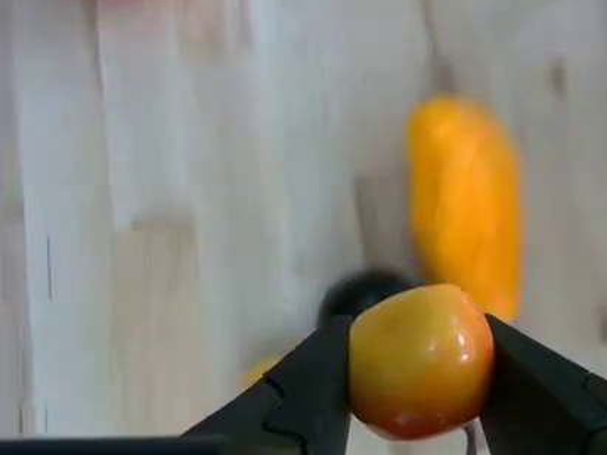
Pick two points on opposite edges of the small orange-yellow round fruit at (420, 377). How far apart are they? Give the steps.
Physical size ≈ 2.8 cm
Edge pixels: (420, 287), (420, 438)
Size in the image = 438 − 287 = 151 px
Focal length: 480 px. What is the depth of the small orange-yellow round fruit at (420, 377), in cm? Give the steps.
Distance from the camera = focal length × physical size ÷ size in the image = 480 × 2.8 ÷ 151 = 8.9 cm
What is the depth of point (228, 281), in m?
0.256
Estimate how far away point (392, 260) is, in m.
0.261
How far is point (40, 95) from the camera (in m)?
0.263
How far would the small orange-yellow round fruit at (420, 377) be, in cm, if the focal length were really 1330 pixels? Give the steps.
Distance from the camera = focal length × physical size ÷ size in the image = 1330 × 2.8 ÷ 151 = 24.7 cm
